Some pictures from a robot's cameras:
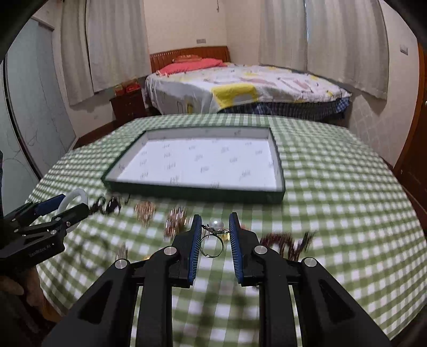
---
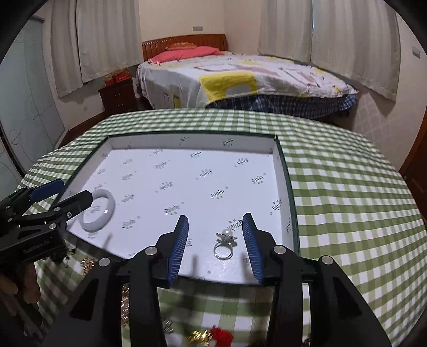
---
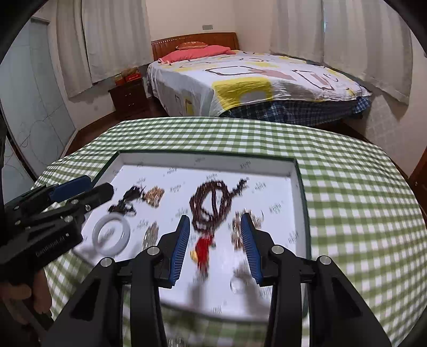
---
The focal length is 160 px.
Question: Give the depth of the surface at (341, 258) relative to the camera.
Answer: 140 millimetres

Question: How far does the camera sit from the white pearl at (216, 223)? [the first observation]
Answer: 132 millimetres

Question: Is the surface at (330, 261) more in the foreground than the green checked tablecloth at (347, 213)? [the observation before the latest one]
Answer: yes

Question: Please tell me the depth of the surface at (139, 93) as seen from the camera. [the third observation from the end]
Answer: 1813 millimetres

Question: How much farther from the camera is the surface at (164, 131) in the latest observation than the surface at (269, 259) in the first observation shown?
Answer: 359 millimetres

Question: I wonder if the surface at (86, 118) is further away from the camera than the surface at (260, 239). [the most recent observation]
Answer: yes

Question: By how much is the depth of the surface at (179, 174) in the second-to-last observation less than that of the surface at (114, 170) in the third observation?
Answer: 48 millimetres

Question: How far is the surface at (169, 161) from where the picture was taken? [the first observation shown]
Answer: 342 millimetres

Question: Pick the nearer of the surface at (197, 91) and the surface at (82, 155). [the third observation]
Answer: the surface at (82, 155)

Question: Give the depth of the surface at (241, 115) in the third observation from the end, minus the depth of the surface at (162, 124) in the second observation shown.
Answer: 163 millimetres

